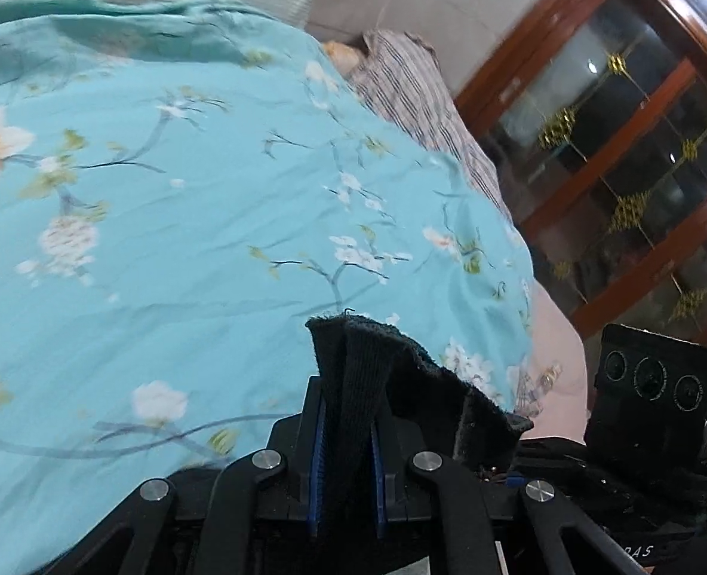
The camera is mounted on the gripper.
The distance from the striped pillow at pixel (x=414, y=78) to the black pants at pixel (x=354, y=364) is 150.8 centimetres.
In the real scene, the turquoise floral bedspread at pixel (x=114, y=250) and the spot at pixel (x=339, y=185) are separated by 26.3 centimetres, point to point.
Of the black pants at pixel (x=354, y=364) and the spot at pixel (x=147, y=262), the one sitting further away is the spot at pixel (x=147, y=262).
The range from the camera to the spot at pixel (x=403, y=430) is 9.3 centimetres.
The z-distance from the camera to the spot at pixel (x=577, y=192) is 175.0 centimetres.
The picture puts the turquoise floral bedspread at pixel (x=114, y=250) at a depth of 22.3 centimetres.
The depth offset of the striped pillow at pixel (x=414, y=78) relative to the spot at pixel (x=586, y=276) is -59.1 centimetres.
